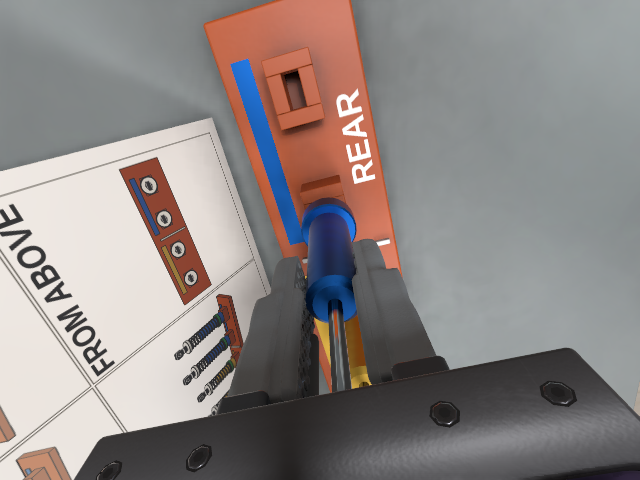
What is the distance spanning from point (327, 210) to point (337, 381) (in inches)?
4.62

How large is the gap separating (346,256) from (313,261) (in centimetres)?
1.5

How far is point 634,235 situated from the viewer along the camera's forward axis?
0.274 m

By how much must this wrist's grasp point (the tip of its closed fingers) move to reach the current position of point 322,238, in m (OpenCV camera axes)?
(-0.004, -0.017, 0.013)

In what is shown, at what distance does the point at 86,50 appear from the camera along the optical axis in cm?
21.9

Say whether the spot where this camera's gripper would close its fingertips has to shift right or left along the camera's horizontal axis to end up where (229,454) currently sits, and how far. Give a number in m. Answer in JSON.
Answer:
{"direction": "left", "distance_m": 0.021}

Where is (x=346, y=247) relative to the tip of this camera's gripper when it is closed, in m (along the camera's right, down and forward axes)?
(0.007, -0.012, 0.007)

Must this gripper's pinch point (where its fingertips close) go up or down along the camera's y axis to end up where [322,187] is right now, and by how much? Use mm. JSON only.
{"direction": "up", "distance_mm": 51}

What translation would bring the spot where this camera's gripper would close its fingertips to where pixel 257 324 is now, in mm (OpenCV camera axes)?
(-26, 11, -45)

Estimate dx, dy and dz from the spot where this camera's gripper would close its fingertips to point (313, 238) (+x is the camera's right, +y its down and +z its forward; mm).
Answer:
(-9, -17, 21)

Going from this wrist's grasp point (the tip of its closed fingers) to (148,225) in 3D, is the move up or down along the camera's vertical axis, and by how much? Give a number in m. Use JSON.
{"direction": "up", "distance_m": 0.024}

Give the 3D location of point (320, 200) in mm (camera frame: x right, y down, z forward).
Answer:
(0, -24, 205)

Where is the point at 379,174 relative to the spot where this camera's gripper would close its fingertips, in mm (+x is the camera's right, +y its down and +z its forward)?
(37, -63, 87)

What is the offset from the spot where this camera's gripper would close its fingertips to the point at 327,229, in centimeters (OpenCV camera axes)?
(-0.2, -2.1, 2.2)

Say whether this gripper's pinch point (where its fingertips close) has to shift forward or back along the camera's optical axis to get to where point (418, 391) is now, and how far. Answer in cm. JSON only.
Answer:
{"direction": "back", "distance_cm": 9.3}

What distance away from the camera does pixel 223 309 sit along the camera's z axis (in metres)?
0.245

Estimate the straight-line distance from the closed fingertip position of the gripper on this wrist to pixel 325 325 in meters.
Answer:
0.153

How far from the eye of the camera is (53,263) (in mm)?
157

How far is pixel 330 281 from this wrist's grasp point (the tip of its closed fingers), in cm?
2.2
